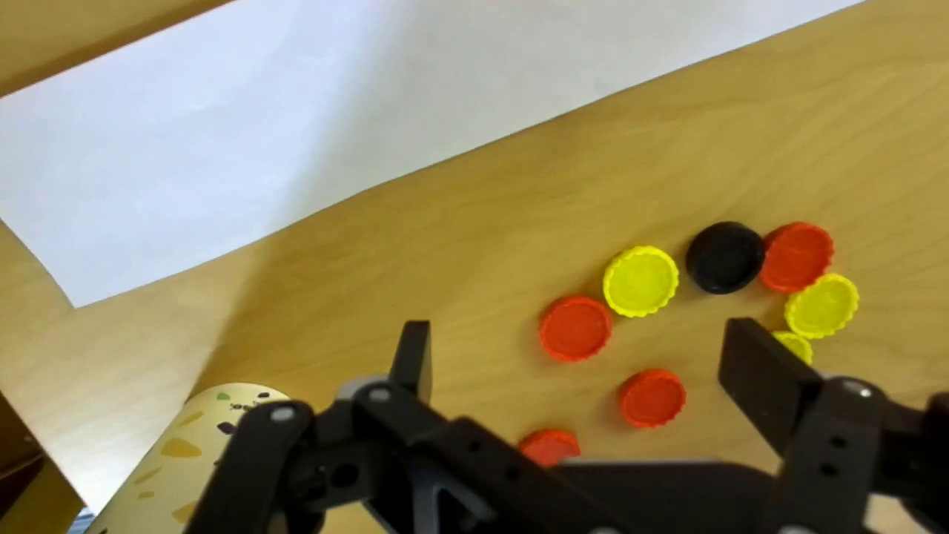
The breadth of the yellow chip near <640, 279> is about 3 centimeters.
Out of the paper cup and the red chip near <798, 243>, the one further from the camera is the red chip.
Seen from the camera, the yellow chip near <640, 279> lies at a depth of 23 centimeters.
